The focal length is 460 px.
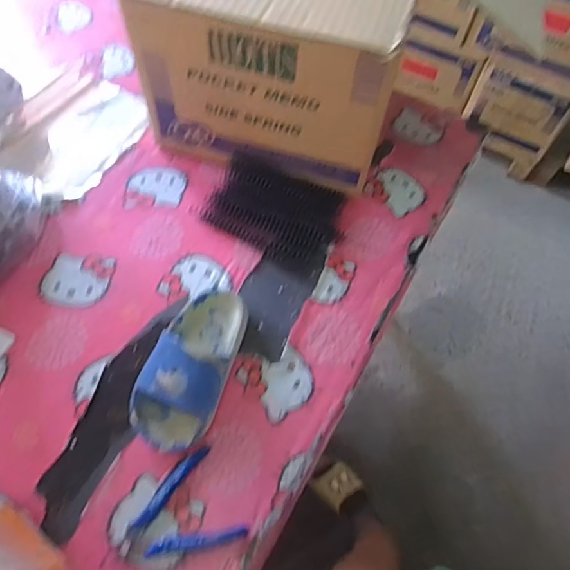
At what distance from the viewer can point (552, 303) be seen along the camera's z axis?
1.576m

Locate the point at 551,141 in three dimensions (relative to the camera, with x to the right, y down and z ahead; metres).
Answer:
(0.991, -0.533, 1.707)

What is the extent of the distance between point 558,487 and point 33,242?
57.38 inches

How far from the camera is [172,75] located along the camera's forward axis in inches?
21.67

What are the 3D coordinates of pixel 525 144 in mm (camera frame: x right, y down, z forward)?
(930, -544, 1773)

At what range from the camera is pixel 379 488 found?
50.29 inches

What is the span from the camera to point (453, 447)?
131.9cm

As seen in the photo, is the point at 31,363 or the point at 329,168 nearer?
the point at 31,363

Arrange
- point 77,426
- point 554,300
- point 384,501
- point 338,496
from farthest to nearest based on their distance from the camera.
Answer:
point 554,300 > point 384,501 > point 338,496 > point 77,426

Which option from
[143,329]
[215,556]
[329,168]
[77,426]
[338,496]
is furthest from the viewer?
[338,496]

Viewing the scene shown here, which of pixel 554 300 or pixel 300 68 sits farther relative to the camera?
pixel 554 300

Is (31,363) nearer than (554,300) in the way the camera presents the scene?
Yes

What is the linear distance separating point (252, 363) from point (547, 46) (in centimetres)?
158.9

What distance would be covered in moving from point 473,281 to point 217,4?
1487 mm

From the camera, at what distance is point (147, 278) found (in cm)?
55.7

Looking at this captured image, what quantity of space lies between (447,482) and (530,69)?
1.382 m

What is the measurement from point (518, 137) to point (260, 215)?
5.109ft

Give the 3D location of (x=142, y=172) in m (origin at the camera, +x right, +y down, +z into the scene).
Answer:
(-0.200, -0.157, 0.642)

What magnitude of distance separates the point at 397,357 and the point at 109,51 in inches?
43.16

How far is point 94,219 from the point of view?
598mm

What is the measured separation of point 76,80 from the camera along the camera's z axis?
2.370 ft

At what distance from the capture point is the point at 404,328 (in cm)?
152.3

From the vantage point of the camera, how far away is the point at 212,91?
549 mm
